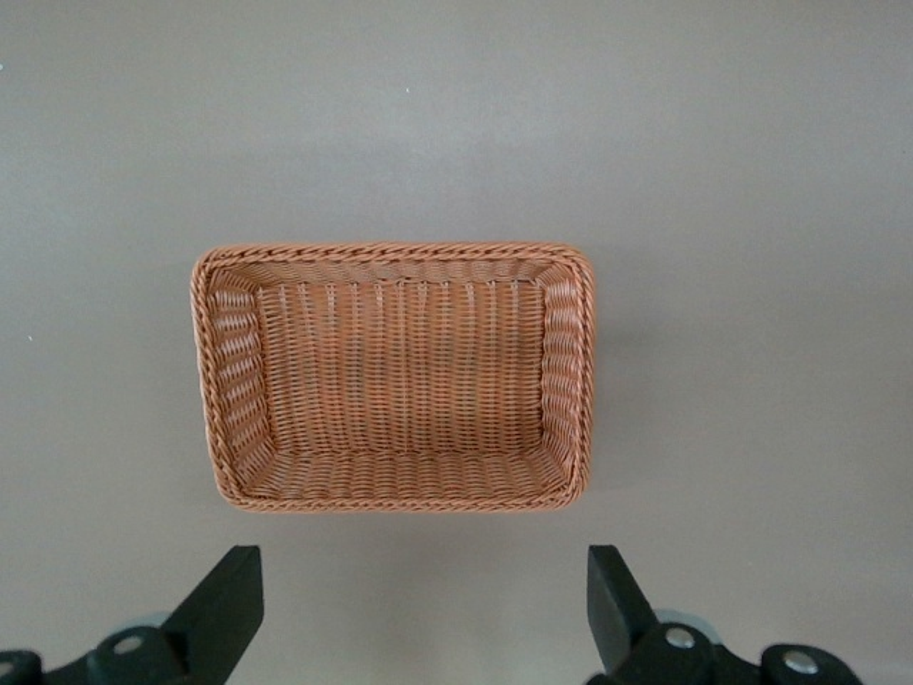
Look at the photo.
Follow the gripper's pointing line: does it get within 2 cm of the brown basket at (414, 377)? True or false?
Answer: false
How much more forward travel do the fingers need to be level with the brown basket? Give it in cm.
Answer: 38.0 cm
